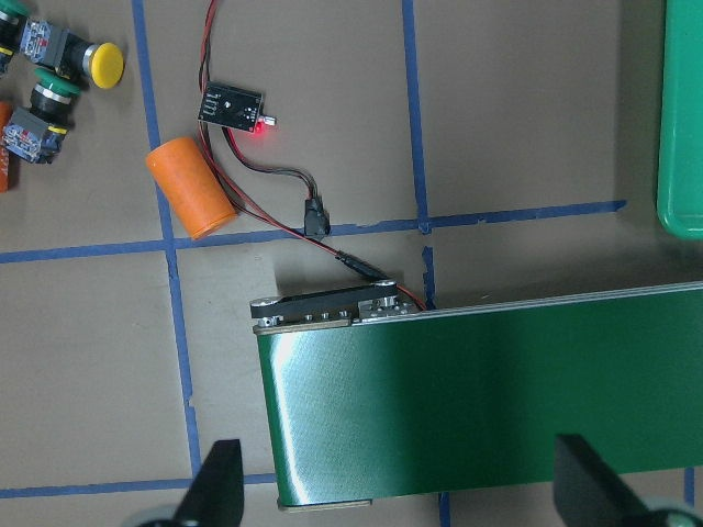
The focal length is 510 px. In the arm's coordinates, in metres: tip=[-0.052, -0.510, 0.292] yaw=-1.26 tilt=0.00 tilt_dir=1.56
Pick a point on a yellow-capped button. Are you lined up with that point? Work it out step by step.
Yellow-capped button: pixel (108, 60)
Where the gripper would land: (374, 305)
Gap right in the picture ≈ -0.211 m
Gap up in the picture ≈ 0.200 m
Picture right, in the arm's axes = (cos(yaw), sin(yaw)) = (cos(-1.26), sin(-1.26)) = (0.306, -0.952)
Picture up, in the arm's axes = (-sin(yaw), cos(yaw)) = (0.952, 0.306)
Move = gap right · picture right + gap up · picture up = -0.211 · (0.306, -0.952) + 0.200 · (0.952, 0.306) = (0.126, 0.262) m
Goal = tip + move = (-0.052, -0.510) + (0.126, 0.262) = (0.074, -0.248) m
Length of the move = √(0.126² + 0.262²) = 0.291 m
Lined up (within 0.02 m)? 0.291 ≥ 0.02, so no
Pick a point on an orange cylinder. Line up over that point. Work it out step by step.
Orange cylinder: pixel (181, 172)
Where the gripper would land: (374, 305)
Gap right in the picture ≈ -0.155 m
Gap up in the picture ≈ 0.109 m
Picture right, in the arm's axes = (cos(yaw), sin(yaw)) = (cos(-1.26), sin(-1.26)) = (0.306, -0.952)
Picture up, in the arm's axes = (-sin(yaw), cos(yaw)) = (0.952, 0.306)
Move = gap right · picture right + gap up · picture up = -0.155 · (0.306, -0.952) + 0.109 · (0.952, 0.306) = (0.056, 0.181) m
Goal = tip + move = (-0.052, -0.510) + (0.056, 0.181) = (0.004, -0.329) m
Length of the move = √(0.056² + 0.181²) = 0.189 m
Lined up to begin with (within 0.02 m)? 0.189 ≥ 0.02, so no
